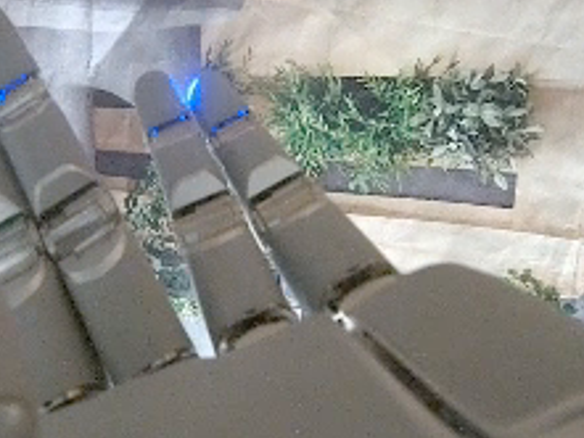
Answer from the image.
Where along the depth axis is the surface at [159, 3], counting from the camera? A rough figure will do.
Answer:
Approx. 0.66 m.
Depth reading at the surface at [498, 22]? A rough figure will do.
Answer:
Approx. 0.60 m.
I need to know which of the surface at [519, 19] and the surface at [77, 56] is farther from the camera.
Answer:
The surface at [77, 56].
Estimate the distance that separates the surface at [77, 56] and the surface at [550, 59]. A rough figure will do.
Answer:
Approx. 0.50 m.
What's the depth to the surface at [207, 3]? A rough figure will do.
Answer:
Approx. 0.63 m.
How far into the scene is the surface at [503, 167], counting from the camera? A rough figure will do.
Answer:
Approx. 0.63 m.
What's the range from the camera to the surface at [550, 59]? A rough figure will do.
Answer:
Approx. 0.60 m.
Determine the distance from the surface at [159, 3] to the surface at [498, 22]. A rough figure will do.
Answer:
Approx. 0.34 m.
